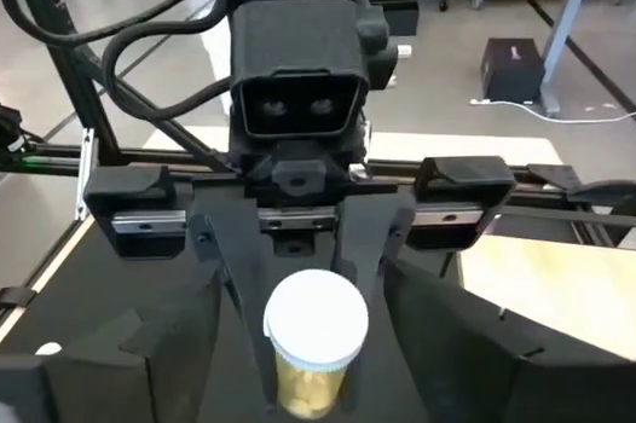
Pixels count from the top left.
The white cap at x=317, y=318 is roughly 26 millimetres across.
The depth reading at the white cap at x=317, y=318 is 103 millimetres.
